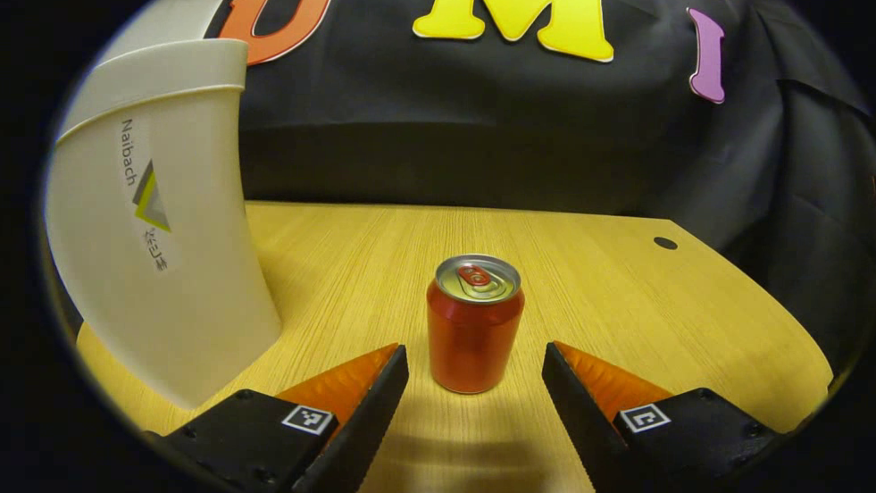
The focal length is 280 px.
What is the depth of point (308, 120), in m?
0.393
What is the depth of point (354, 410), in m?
0.079
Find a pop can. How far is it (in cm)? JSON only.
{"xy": [476, 299], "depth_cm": 15.4}
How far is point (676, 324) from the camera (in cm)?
26.5
